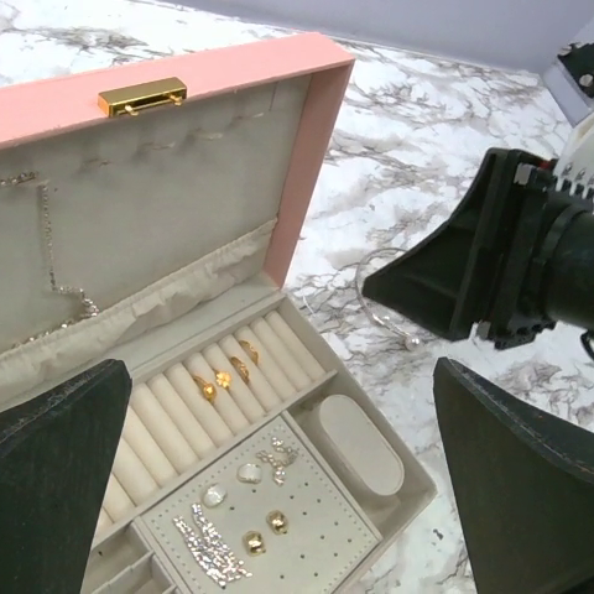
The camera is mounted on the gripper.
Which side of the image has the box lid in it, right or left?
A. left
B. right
A. left
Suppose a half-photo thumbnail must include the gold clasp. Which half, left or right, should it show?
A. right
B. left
B. left
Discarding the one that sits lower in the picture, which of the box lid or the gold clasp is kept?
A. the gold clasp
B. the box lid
A. the gold clasp
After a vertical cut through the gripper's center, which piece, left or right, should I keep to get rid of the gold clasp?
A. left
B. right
B. right
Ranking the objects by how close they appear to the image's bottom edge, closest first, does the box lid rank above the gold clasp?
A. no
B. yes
B. yes
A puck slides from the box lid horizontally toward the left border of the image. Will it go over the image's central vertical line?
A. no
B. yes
A. no
